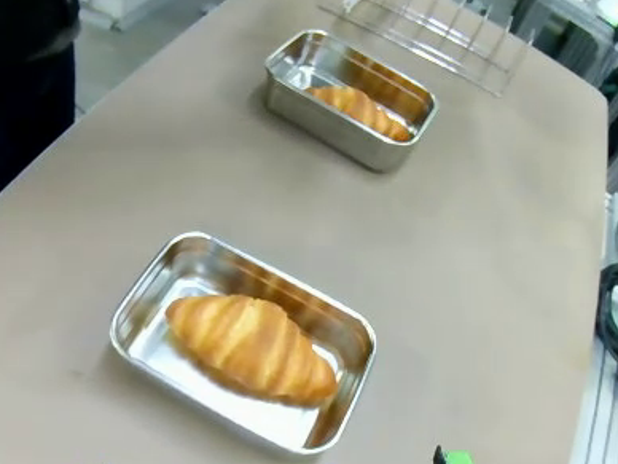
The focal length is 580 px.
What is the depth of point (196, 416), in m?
0.45
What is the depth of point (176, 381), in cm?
42.3
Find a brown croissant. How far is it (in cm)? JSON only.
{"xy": [351, 101], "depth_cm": 61.8}
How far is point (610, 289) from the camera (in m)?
0.77
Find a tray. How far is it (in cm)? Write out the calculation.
Location: (195, 263)
Endpoints: (136, 283), (354, 403)
Size in pixels = √((354 − 136)² + (403 − 283)²) = 249 px
Physical size ≈ 19.3 cm
Distance from the camera = focal length × physical size ÷ size in pixels = 580 × 19.3 ÷ 249 = 45.0 cm
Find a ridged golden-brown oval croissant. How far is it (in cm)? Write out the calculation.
Location: (246, 340)
Endpoints: (200, 296), (309, 406)
Size in pixels = √((309 − 200)² + (406 − 296)²) = 155 px
Physical size ≈ 12.3 cm
Distance from the camera = focal length × physical size ÷ size in pixels = 580 × 12.3 ÷ 155 = 46.0 cm
